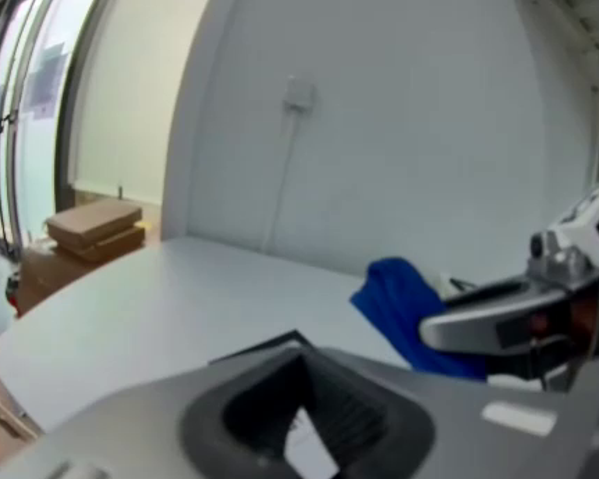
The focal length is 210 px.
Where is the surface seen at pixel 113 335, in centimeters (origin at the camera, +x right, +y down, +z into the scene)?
(-27.0, 13.8, 22.7)

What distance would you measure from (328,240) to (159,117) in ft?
3.14

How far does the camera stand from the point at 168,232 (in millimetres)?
632

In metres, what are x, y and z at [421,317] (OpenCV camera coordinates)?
(0.091, 0.058, 0.138)

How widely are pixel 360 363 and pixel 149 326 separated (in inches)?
12.78

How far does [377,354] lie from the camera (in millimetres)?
318

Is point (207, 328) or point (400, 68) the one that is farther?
point (400, 68)

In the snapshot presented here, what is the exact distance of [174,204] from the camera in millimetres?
612

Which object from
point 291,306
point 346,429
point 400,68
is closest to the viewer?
point 346,429

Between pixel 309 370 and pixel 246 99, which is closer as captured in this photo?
pixel 309 370

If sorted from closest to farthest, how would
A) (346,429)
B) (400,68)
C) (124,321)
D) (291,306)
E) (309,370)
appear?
(346,429) → (309,370) → (124,321) → (291,306) → (400,68)

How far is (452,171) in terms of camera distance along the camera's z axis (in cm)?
60.1

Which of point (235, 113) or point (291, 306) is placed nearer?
point (291, 306)

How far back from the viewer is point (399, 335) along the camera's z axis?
0.14m

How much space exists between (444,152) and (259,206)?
0.64 m

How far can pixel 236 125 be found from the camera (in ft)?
1.88

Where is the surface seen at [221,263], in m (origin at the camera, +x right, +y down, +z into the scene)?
(-0.202, 0.061, 0.524)

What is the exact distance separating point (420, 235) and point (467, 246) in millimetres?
221

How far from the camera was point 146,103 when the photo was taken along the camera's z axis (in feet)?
2.53

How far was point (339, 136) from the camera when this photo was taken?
23.14 inches

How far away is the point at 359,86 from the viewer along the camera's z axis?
544mm

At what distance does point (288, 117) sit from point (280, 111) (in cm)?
3.0

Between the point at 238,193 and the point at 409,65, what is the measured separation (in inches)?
27.21
